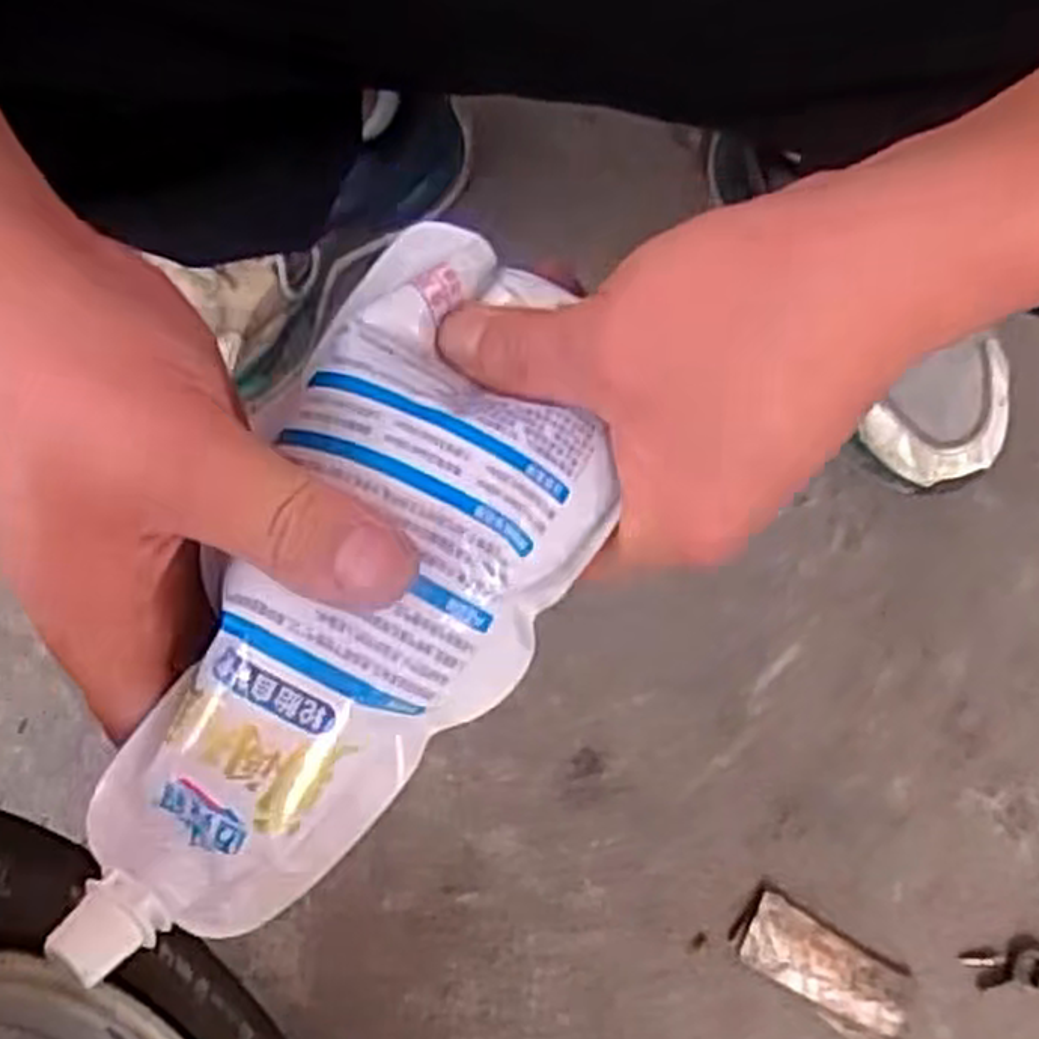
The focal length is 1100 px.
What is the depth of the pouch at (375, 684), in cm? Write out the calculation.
Edges: (529, 271), (88, 986)
Actual size ≈ 19.2 cm
Size in pixels = √((529 - 88)² + (986 - 271)²) = 840 px
Distance = focal length · actual size / size in pixels = 1100 · 19.2 / 840 = 25.1 cm
